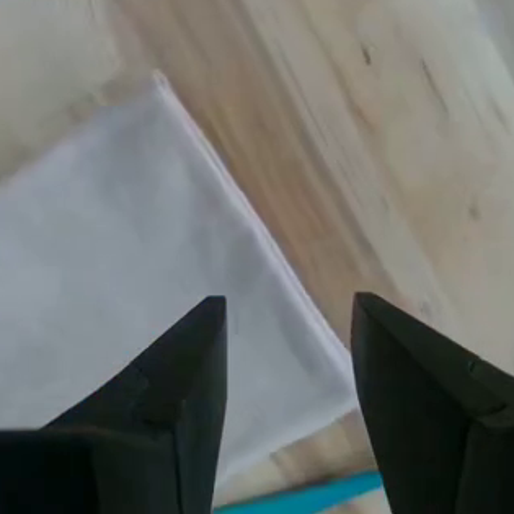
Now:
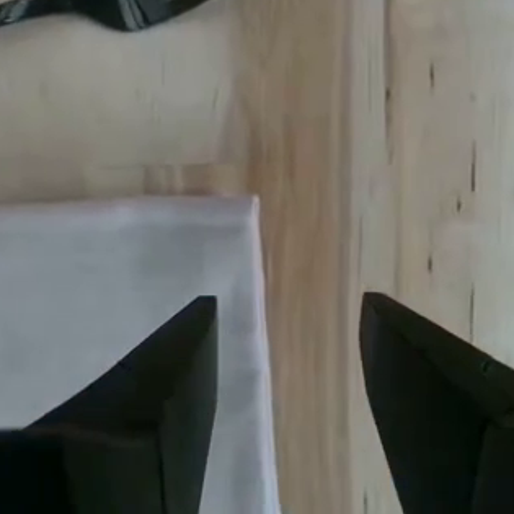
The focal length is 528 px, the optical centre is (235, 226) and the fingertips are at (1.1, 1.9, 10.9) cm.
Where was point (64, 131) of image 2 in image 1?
out of view
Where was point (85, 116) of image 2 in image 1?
out of view
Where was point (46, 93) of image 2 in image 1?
out of view
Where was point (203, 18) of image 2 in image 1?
out of view
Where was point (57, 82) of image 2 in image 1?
out of view
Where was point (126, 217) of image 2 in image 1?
[68, 153]
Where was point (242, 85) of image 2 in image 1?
out of view
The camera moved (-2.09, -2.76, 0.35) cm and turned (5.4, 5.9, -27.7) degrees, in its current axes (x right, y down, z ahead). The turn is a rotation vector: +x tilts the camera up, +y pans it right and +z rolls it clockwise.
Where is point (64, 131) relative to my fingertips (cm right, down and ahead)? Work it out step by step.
Same point in image 1: out of view, so can't triangulate
Depth ≈ 15.3 cm
Right of the camera = (x - centre x) × depth / focal length = (64 - 235) × 15.3 / 528 = -5.0 cm
Down from the camera = (y - centre y) × depth / focal length = (131 - 226) × 15.3 / 528 = -2.8 cm
Offset = (right, down, depth) - fingertips = (-5.0, -2.8, 15.3) - (1.1, 1.9, 10.9) = (-6.1, -4.7, 4.4) cm
Between the fingers? no
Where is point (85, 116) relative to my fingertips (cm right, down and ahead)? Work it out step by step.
Same point in image 1: out of view, so can't triangulate
Depth ≈ 15.2 cm
Right of the camera = (x - centre x) × depth / focal length = (85 - 235) × 15.2 / 528 = -4.3 cm
Down from the camera = (y - centre y) × depth / focal length = (116 - 226) × 15.2 / 528 = -3.2 cm
Offset = (right, down, depth) - fingertips = (-4.3, -3.2, 15.2) - (1.1, 1.9, 10.9) = (-5.4, -5.1, 4.3) cm
Between the fingers? no
